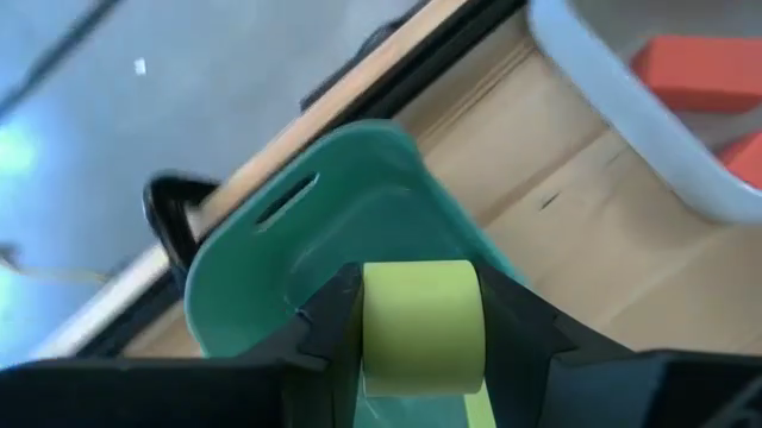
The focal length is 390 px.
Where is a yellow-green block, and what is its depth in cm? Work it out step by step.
Position in the image: (420, 325)
Endpoints: (421, 262), (425, 395)
Span in the image = √((425 - 421)² + (395 - 262)²) = 133 px
Physical span ≈ 3.0 cm
Distance = focal length × physical span / span in the image = 390 × 3.0 / 133 = 8.8 cm
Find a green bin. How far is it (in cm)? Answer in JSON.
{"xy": [262, 250], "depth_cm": 22.9}
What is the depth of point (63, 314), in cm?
132.8
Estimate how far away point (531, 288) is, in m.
0.233
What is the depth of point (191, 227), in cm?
26.1
